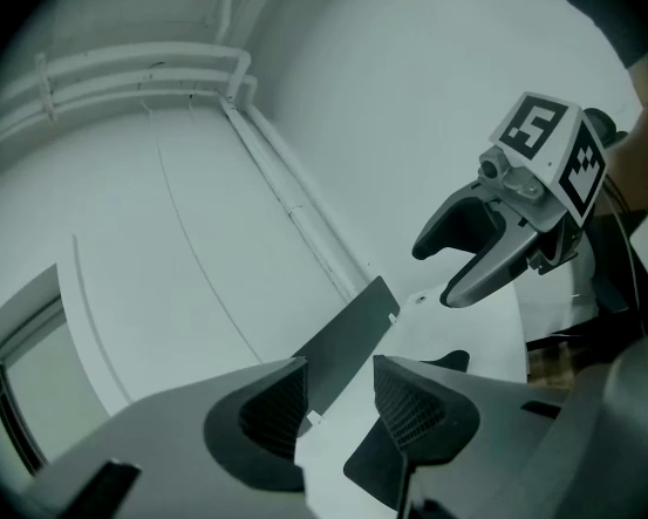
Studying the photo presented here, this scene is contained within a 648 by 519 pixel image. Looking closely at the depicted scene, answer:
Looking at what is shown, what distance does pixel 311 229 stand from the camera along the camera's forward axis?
3.052 feet

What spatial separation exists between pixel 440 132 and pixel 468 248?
92.6cm

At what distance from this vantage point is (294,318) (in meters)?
0.759

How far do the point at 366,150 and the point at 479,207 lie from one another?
1032 millimetres

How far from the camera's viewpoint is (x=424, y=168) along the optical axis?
2.632 ft

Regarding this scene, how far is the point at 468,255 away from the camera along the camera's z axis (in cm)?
78.9

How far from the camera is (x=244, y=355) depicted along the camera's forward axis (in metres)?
0.581

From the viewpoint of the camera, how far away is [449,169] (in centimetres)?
72.9

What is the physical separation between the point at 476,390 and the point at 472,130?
1102mm

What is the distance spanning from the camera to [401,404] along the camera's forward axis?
0.061 m

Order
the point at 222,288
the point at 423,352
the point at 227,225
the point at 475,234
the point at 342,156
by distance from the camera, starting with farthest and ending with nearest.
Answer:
the point at 342,156 > the point at 227,225 > the point at 222,288 > the point at 423,352 > the point at 475,234

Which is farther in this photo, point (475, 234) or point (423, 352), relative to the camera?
point (423, 352)

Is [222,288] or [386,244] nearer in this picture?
[222,288]

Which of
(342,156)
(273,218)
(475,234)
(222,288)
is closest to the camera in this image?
(475,234)

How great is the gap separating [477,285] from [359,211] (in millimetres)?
1067

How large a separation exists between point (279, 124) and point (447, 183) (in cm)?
134.7

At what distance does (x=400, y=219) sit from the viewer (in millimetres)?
968

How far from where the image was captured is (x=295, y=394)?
0.074 m

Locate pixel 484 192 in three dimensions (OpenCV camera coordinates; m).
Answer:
(0.156, -0.070, 0.130)

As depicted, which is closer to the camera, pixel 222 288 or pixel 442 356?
pixel 442 356

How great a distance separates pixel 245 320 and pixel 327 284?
1.489 ft

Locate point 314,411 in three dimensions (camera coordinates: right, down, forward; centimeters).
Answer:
(-4.3, 52.9, 49.3)

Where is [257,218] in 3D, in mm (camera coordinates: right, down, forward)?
(-340, -211, 876)
